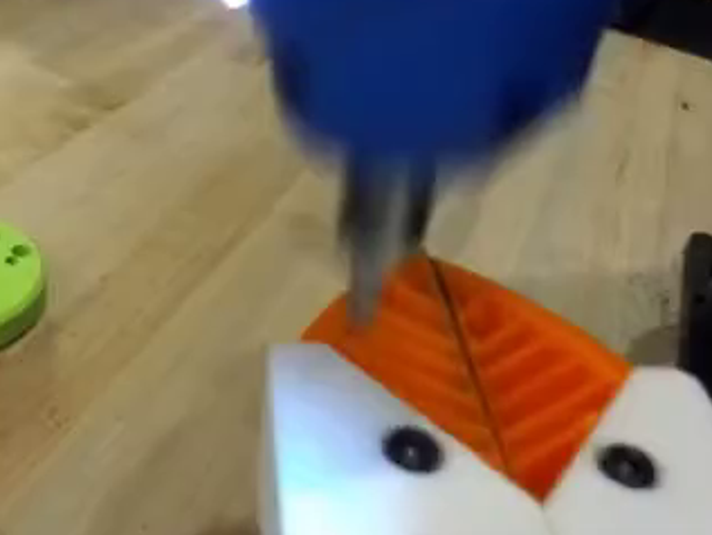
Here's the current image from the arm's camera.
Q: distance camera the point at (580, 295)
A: 0.513 m
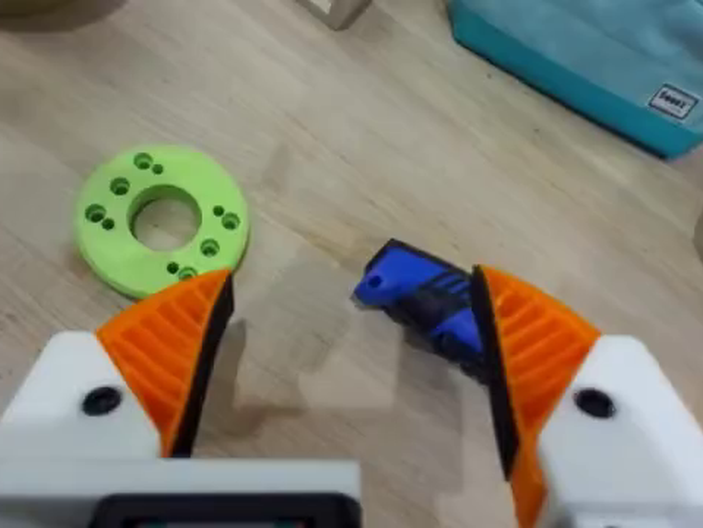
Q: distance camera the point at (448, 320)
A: 0.296 m
